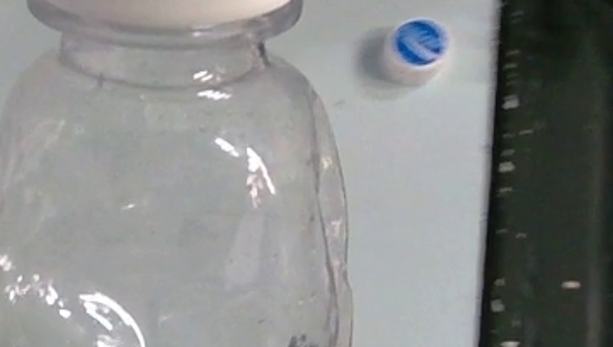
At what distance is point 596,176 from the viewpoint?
368 millimetres

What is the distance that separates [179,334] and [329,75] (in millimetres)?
308

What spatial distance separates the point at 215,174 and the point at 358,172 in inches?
11.23

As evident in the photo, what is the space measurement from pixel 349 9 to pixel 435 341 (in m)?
0.17

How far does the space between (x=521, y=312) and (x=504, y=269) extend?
0.02 metres

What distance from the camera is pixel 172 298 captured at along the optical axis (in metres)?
0.09

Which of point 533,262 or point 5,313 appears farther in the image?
point 533,262

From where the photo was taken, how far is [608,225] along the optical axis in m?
0.36

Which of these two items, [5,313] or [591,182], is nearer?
[5,313]

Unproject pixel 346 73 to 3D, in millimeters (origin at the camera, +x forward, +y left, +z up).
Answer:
(388, -18, 49)

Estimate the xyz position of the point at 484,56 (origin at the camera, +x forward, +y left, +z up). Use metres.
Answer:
(0.393, -0.084, 0.056)

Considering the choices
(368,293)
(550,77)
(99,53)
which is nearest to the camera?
(99,53)

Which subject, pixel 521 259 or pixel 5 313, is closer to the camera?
pixel 5 313

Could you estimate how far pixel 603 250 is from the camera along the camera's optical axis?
0.36 meters

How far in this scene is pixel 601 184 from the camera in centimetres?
36.7

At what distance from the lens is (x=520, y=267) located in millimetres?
353

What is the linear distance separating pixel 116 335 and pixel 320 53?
0.32m

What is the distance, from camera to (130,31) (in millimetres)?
79

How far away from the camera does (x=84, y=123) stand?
0.273 feet

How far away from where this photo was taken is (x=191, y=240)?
0.284ft

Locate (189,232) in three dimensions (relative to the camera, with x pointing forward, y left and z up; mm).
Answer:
(86, 14, -7)

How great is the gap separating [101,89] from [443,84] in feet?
1.04

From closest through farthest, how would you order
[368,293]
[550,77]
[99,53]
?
1. [99,53]
2. [368,293]
3. [550,77]
